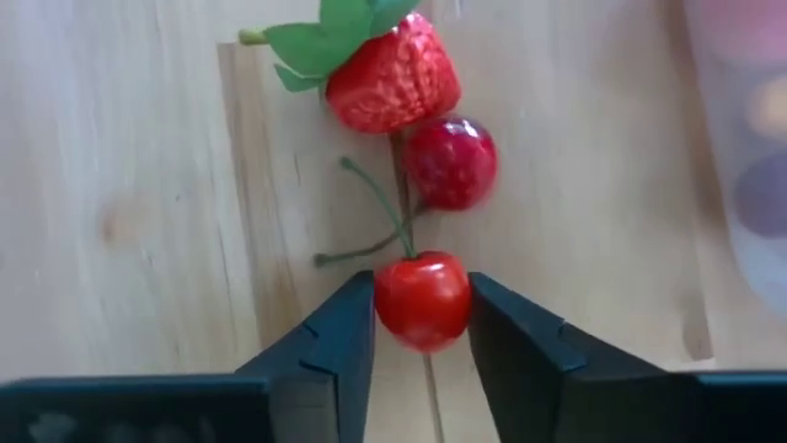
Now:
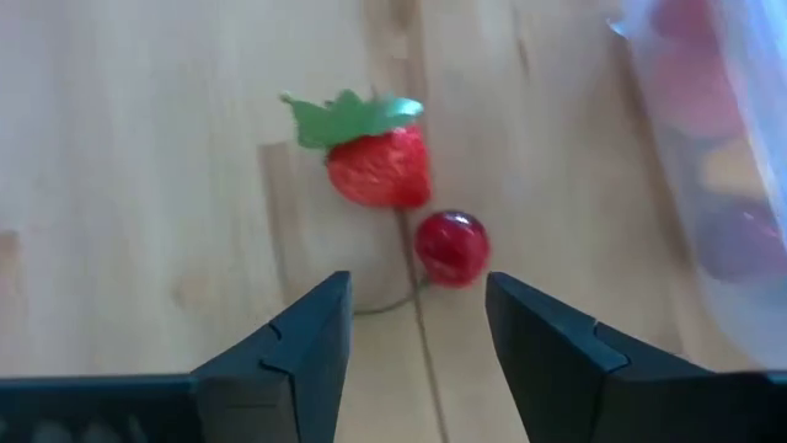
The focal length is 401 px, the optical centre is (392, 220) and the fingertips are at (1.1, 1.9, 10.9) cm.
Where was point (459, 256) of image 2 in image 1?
[462, 177]
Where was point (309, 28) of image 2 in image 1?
out of view
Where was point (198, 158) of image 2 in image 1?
[137, 56]
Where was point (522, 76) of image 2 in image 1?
out of view
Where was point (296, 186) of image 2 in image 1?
[268, 103]
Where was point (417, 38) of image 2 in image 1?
out of view
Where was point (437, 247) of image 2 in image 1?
[435, 166]
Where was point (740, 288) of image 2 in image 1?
[779, 244]
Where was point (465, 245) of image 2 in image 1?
[470, 163]
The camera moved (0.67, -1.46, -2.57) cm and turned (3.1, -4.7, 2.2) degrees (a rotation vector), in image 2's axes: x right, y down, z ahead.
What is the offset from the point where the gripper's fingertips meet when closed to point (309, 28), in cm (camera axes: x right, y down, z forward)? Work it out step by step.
Match in image 1: out of view, so can't triangulate
Depth by eye ≈ 14.6 cm
Right of the camera = (x - centre x) * depth / focal length = (309 - 392) * 14.6 / 401 = -3.0 cm
Down from the camera = (y - centre y) * depth / focal length = (28 - 220) * 14.6 / 401 = -7.0 cm
Offset = (right, down, depth) - fingertips = (-3.0, -7.0, 14.6) - (1.1, 1.9, 10.9) = (-4.1, -8.9, 3.7) cm
Between the fingers? no
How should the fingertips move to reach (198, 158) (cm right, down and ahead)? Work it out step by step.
Match in image 1: (137, 56)
Lens distortion: small
Without the rotation = (137, 56) rotated by (-3.1, 4.7, -2.2) degrees = (180, 96)
Disparity in y = 96 - 158 = -62 px
Pixels from centre = 96 - 220 = -124 px
Depth = (focal length * move down - pixels from centre * move ahead) / disparity = (401 * (-1.46) - (-124) * (-2.57)) / (-62) = (-585.46 - 318.68) / (-62) = -904.14 / (-62) = 14.6 cm
Right of the camera = (x - centre x) * depth / focal length = (198 - 392) * 14.6 / 401 = -7.1 cm
Down from the camera = (y - centre y) * depth / focal length = (158 - 220) * 14.6 / 401 = -2.3 cm
Offset = (right, down, depth) - fingertips = (-7.1, -2.3, 14.6) - (1.1, 1.9, 10.9) = (-8.2, -4.2, 3.7) cm
Between the fingers? no
